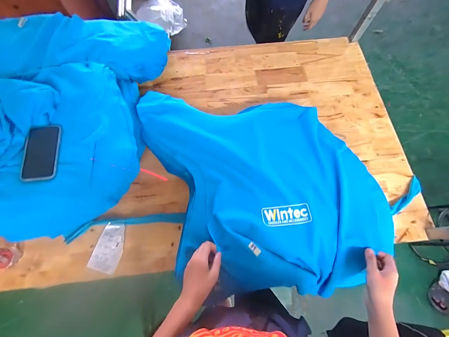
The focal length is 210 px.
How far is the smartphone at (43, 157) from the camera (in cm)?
51.5
